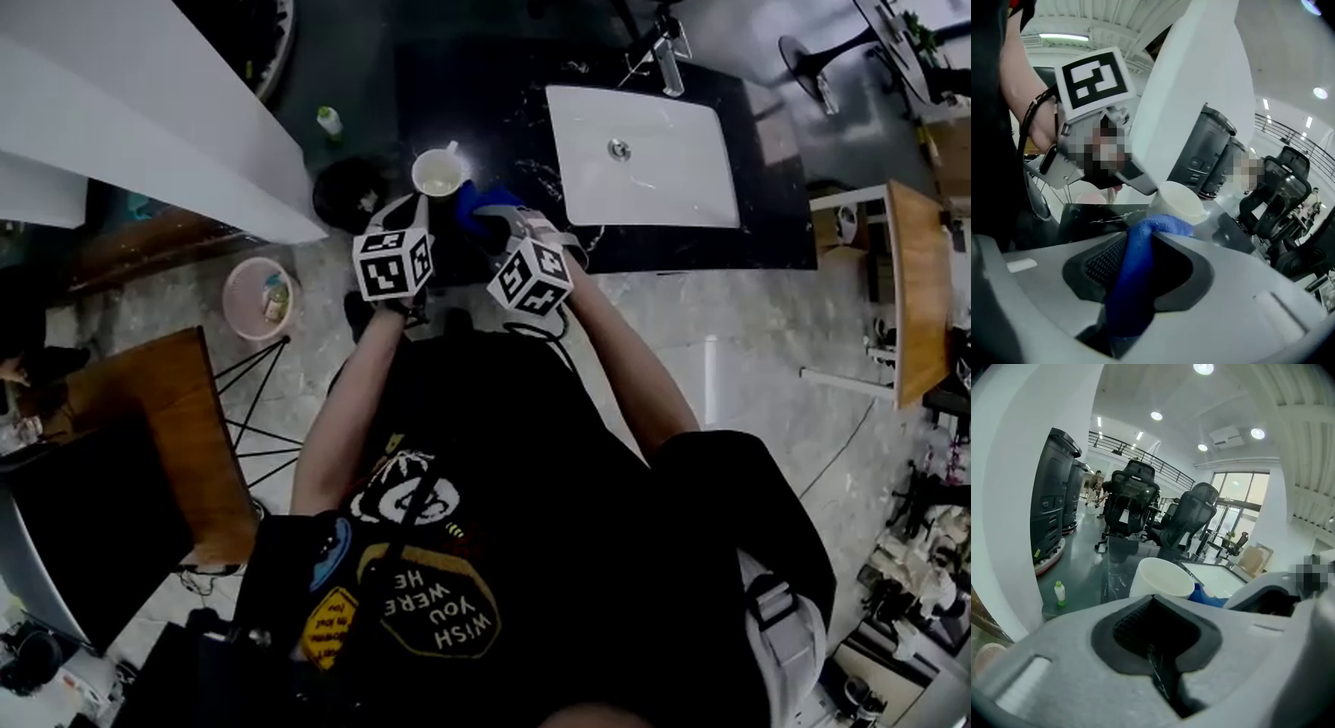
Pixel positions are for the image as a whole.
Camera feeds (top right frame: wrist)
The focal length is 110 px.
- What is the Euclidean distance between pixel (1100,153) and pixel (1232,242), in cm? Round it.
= 37
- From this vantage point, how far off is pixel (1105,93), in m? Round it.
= 0.07
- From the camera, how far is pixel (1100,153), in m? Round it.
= 0.10
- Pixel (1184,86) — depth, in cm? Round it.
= 41
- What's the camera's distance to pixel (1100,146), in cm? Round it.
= 10
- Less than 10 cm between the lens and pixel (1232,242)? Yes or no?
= no
